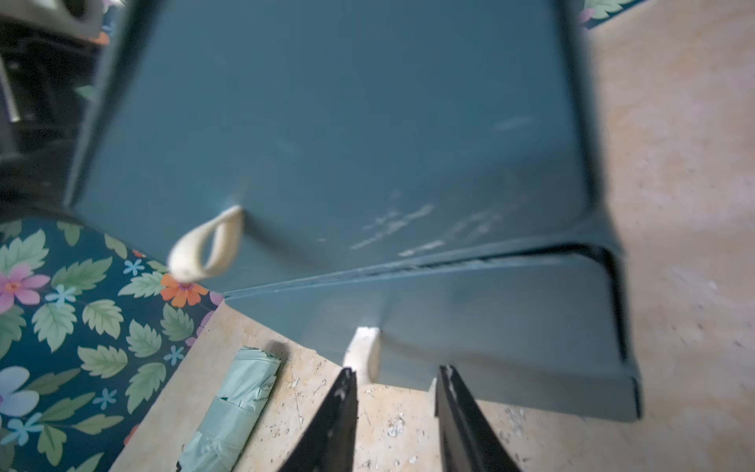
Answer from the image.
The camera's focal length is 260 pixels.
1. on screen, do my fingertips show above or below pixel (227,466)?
above
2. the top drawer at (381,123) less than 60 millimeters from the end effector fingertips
no
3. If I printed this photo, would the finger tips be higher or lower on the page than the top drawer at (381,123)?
lower
